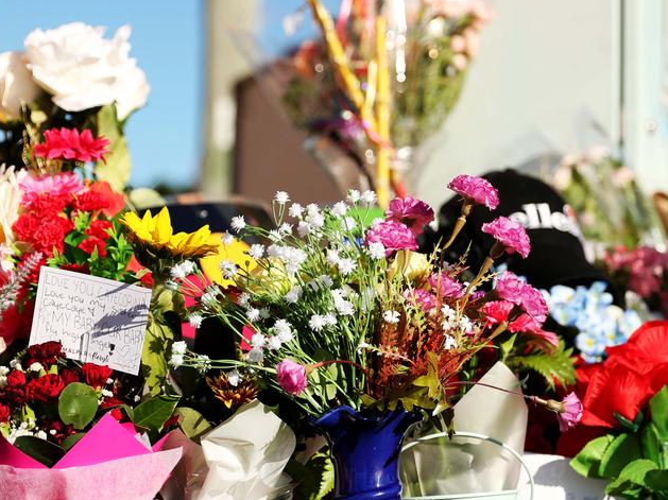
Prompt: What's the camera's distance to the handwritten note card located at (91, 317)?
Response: About 1.154 m from the camera.

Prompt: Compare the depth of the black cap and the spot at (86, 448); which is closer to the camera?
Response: It looks like the spot at (86, 448) is nearer.

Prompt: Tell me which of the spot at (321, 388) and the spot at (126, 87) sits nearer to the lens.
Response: The spot at (321, 388), I think.

